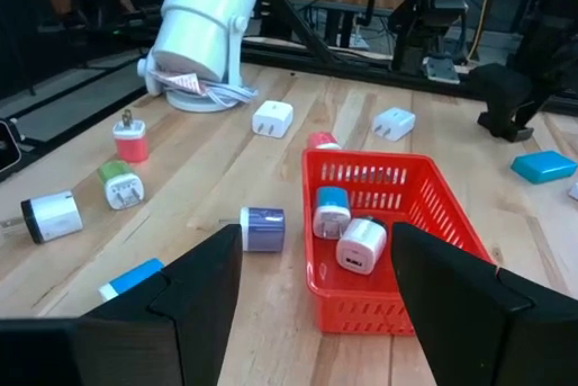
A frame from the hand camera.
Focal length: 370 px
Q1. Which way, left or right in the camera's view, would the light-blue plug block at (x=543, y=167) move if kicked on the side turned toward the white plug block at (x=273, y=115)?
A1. right

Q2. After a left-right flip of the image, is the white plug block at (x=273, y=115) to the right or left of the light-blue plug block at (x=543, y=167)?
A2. right

